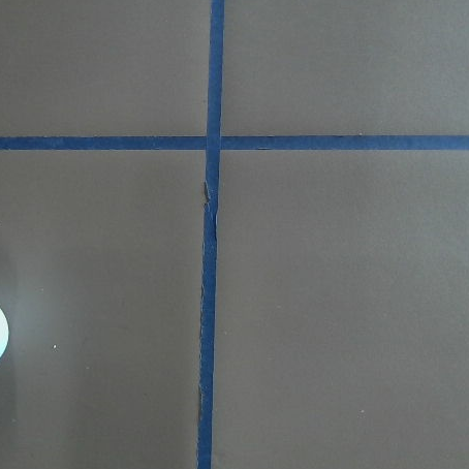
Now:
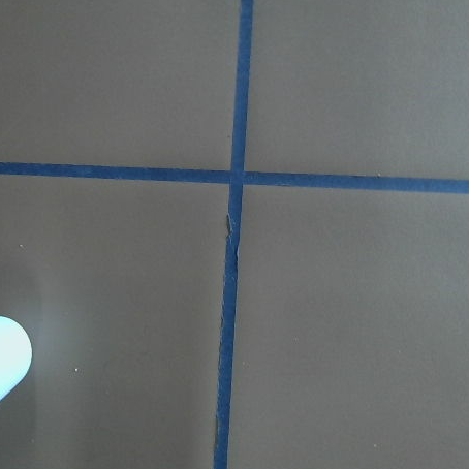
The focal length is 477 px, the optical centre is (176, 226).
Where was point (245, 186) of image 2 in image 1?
[222, 151]
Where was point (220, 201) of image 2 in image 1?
[196, 169]
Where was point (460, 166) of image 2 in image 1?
[443, 122]
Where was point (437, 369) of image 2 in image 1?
[425, 332]
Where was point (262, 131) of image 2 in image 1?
[238, 93]
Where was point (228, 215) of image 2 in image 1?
[206, 182]
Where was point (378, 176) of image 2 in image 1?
[359, 135]
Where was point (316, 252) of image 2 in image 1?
[297, 217]
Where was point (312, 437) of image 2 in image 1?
[298, 406]
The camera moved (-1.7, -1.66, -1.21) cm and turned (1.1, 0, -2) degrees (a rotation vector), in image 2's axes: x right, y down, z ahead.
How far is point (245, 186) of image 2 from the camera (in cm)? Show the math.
In image 1: (222, 151)
Lens distortion: small
With the camera's turn undone = (222, 151) rotated by (-1.1, 0, 2) degrees = (224, 162)
Shift in y = 162 − 186 = -24 px
Pixels from centre = 162 − 226 = -64 px
Depth = (focal length × move down − pixels from centre × move ahead) ÷ shift = (477 × (-1.66) − (-64) × (-1.21)) ÷ (-24) = (-791.82 − 77.44) ÷ (-24) = -869.26 ÷ (-24) = 36.2 cm
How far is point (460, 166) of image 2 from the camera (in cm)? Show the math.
In image 1: (443, 122)
Lens distortion: small
With the camera's turn undone = (443, 122) rotated by (-1.1, 0, 2) degrees = (445, 141)
Shift in y = 141 − 166 = -25 px
Pixels from centre = 141 − 226 = -85 px
Depth = (focal length × move down − pixels from centre × move ahead) ÷ shift = (477 × (-1.66) − (-85) × (-1.21)) ÷ (-25) = (-791.82 − 102.85) ÷ (-25) = -894.67 ÷ (-25) = 35.8 cm
